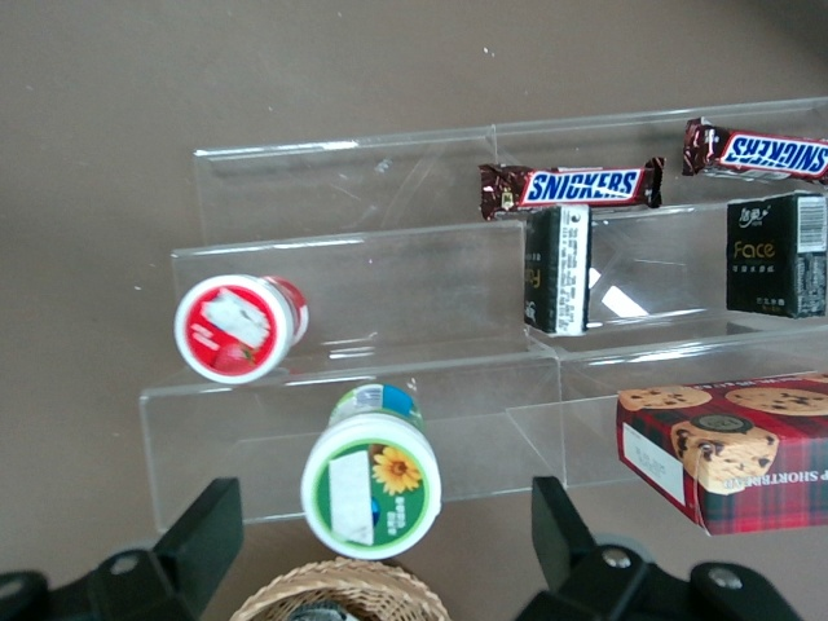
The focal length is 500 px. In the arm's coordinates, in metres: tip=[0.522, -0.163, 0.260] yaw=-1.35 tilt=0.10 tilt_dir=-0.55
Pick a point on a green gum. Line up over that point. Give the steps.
Green gum: at (370, 481)
Spot straight below the gripper: (388, 443)
Offset right in the image ≈ -0.007 m
Offset up in the image ≈ -0.015 m
Image right, in the arm's axes = (cos(yaw), sin(yaw)) = (cos(-1.35), sin(-1.35)) = (0.219, -0.976)
Image up, in the arm's axes = (-sin(yaw), cos(yaw)) = (0.976, 0.219)
Move = offset right × image right + offset up × image up = -0.007 × (0.219, -0.976) + (-0.015) × (0.976, 0.219) = (-0.016, 0.004) m
New position = tip + move = (0.522, -0.163) + (-0.016, 0.004) = (0.506, -0.159) m
Distance to move = √((-0.016)² + 0.004²) = 0.016 m
Lined up already (within 0.02 m)? 0.016 < 0.02, so yes
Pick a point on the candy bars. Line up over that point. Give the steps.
Candy bars: at (569, 188)
Spot straight below the gripper: (388, 443)
Offset right in the image ≈ 0.140 m
Offset up in the image ≈ 0.131 m
Image right, in the arm's axes = (cos(yaw), sin(yaw)) = (cos(-1.35), sin(-1.35)) = (0.219, -0.976)
Image up, in the arm's axes = (-sin(yaw), cos(yaw)) = (0.976, 0.219)
Move = offset right × image right + offset up × image up = 0.140 × (0.219, -0.976) + 0.131 × (0.976, 0.219) = (0.159, -0.108) m
New position = tip + move = (0.522, -0.163) + (0.159, -0.108) = (0.681, -0.271) m
Distance to move = √(0.159² + (-0.108)²) = 0.192 m
Lined up already (within 0.02 m)? 0.192 ≥ 0.02, so no
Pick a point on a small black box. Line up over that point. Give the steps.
Small black box: at (778, 255)
Spot straight below the gripper: (388, 443)
Offset right in the image ≈ 0.236 m
Offset up in the image ≈ 0.073 m
Image right, in the arm's axes = (cos(yaw), sin(yaw)) = (cos(-1.35), sin(-1.35)) = (0.219, -0.976)
Image up, in the arm's axes = (-sin(yaw), cos(yaw)) = (0.976, 0.219)
Move = offset right × image right + offset up × image up = 0.236 × (0.219, -0.976) + 0.073 × (0.976, 0.219) = (0.123, -0.214) m
New position = tip + move = (0.522, -0.163) + (0.123, -0.214) = (0.645, -0.377) m
Distance to move = √(0.123² + (-0.214)²) = 0.247 m
Lined up already (within 0.02 m)? 0.247 ≥ 0.02, so no
